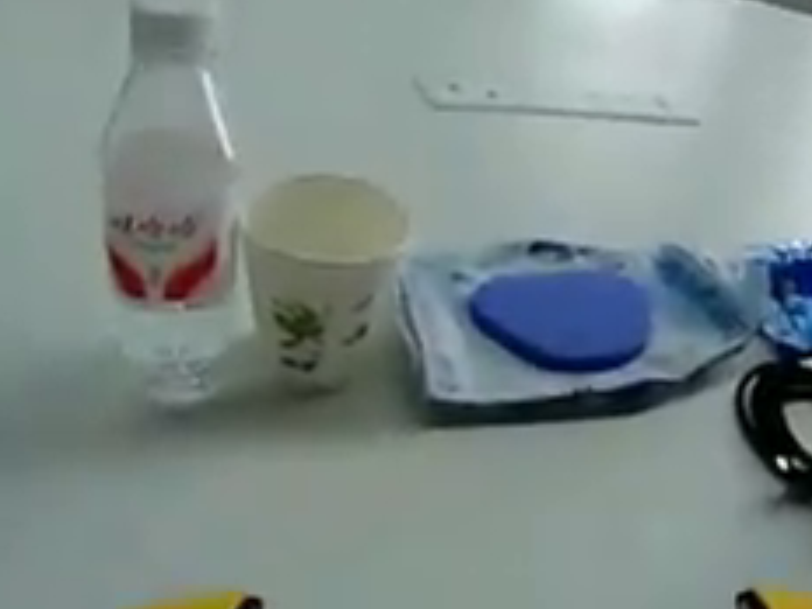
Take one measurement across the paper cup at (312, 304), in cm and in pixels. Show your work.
True size ≈ 9.3 cm
Edge pixels: (298, 380), (336, 177)
Apparent size = sqrt((336 - 298)^2 + (380 - 177)^2) = 207 px
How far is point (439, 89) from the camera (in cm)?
62.9
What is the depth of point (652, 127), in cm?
68.4
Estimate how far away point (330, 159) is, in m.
0.496
